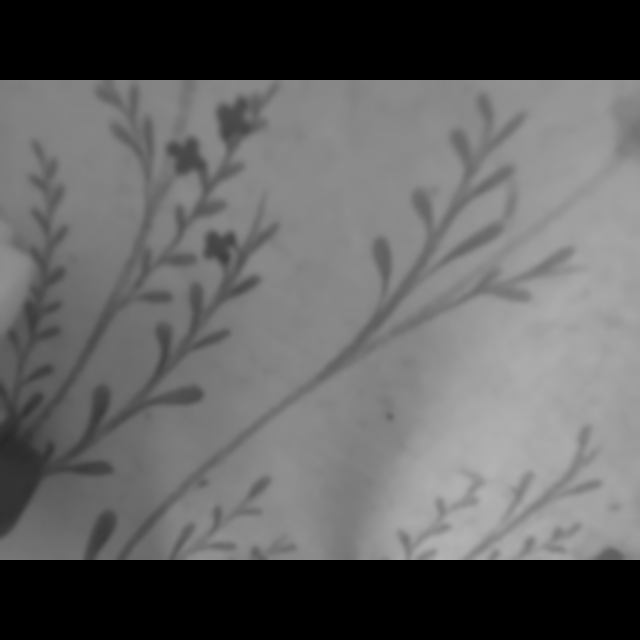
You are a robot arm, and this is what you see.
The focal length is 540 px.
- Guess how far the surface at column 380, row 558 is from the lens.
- 8.5cm.
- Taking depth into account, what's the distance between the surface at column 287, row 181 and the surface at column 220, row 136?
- 0.9cm.
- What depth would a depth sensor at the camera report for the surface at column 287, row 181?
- 6.3cm.
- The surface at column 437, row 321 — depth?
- 7.1cm.
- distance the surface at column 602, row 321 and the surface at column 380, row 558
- 4.6cm.
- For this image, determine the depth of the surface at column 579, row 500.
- 8.3cm.
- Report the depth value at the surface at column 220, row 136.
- 6.1cm.
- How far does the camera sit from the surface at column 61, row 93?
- 5.8cm.
